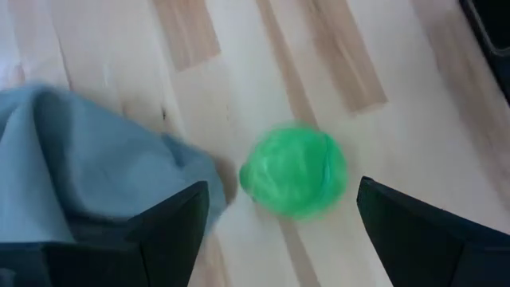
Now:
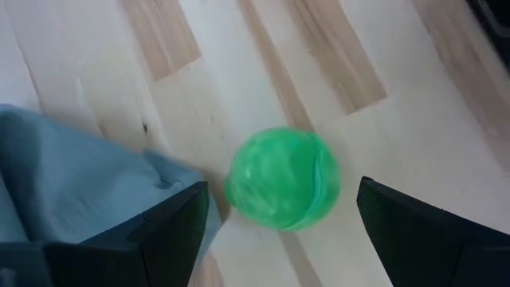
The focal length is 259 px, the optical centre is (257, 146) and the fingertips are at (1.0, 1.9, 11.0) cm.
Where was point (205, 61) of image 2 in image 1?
[224, 57]
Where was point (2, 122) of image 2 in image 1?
[42, 97]
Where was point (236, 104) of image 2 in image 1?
[249, 97]
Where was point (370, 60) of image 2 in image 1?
[374, 66]
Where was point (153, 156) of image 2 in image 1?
[169, 141]
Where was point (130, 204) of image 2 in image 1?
[147, 180]
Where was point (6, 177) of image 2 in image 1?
[43, 145]
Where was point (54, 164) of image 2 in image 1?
[83, 138]
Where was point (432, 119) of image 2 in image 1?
[427, 125]
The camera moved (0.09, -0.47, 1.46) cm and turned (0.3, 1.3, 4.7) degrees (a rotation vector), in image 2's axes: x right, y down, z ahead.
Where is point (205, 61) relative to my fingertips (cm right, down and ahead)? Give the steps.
Match in image 1: (224, 57)
Lens distortion: small
With the camera's turn undone = (224, 57) rotated by (-0.3, -1.3, -4.7) degrees = (211, 61)
Shift in x = 211 − 205 = 6 px, too small to triangulate
Depth ≈ 16.6 cm
Right of the camera = (x − centre x) × depth / focal length = (205 − 257) × 16.6 / 259 = -3.3 cm
Down from the camera = (y − centre y) × depth / focal length = (61 − 146) × 16.6 / 259 = -5.4 cm
From the fingertips = (right, down, depth) − fingertips = (-3.3, -5.4, 16.6) − (1.0, 1.9, 11.0) = (-4.3, -7.3, 5.6) cm
Between the fingers? no
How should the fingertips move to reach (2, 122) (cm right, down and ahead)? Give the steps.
Match in image 1: (42, 97)
Lens distortion: small
With the camera's turn undone = (42, 97) rotated by (-0.3, -1.3, -4.7) degrees = (29, 116)
Shift in x = 29 − 2 = 27 px
Pixels from centre = 29 − 257 = -228 px
Depth = (focal length × move right − pixels from centre × move ahead) / shift = (259 × 0.09 − (-228) × 1.46) / 27 = (23.31 − (-332.88)) / 27 = 356.19 / 27 = 13.2 cm
Right of the camera = (x − centre x) × depth / focal length = (2 − 257) × 13.2 / 259 = -13.0 cm
Down from the camera = (y − centre y) × depth / focal length = (122 − 146) × 13.2 / 259 = -1.2 cm
From the fingertips = (right, down, depth) − fingertips = (-13.0, -1.2, 13.2) − (1.0, 1.9, 11.0) = (-14.0, -3.1, 2.2) cm
Between the fingers? no
